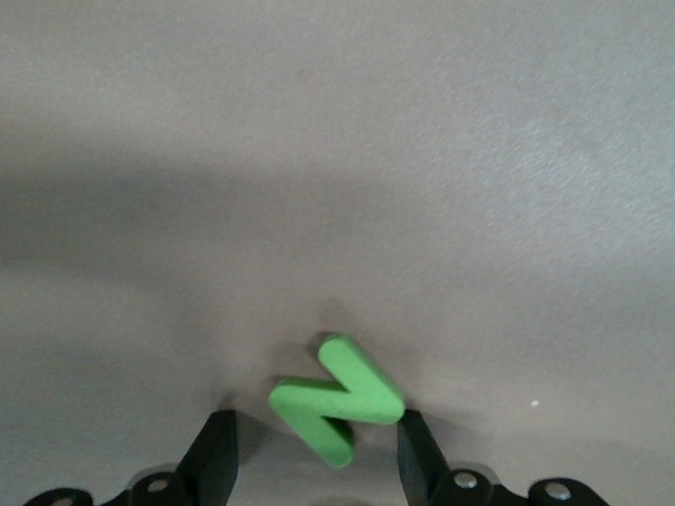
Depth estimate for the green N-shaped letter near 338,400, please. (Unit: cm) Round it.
15
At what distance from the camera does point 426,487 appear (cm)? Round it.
11
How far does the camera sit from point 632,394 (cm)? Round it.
15
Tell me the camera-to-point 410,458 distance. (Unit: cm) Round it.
13
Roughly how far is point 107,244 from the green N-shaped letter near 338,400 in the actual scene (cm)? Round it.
8
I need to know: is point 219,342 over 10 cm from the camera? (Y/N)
Y
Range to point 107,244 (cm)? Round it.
15
